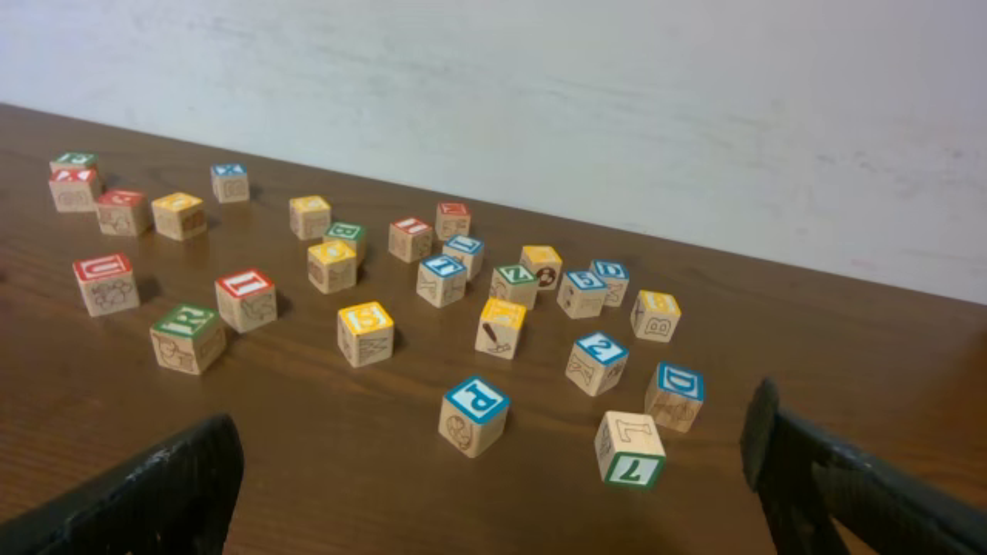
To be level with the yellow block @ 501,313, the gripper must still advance twenty-six centimetres.
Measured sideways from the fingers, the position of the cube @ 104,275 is twenty-six centimetres left.
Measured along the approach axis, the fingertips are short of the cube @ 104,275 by twenty-three centimetres.
